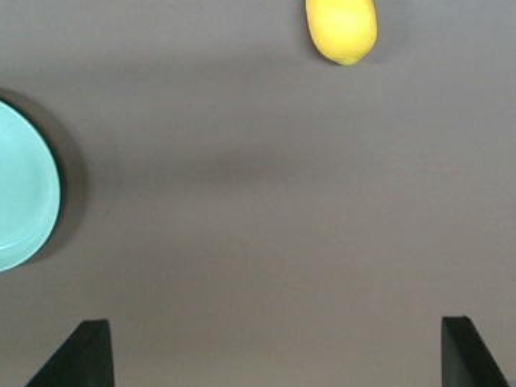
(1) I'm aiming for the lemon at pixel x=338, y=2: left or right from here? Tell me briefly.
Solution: My answer: right.
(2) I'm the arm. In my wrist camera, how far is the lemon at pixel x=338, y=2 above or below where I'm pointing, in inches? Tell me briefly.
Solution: Roughly 4.9 inches up.
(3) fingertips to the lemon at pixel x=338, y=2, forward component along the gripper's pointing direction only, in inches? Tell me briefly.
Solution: Something like 13.1 inches.
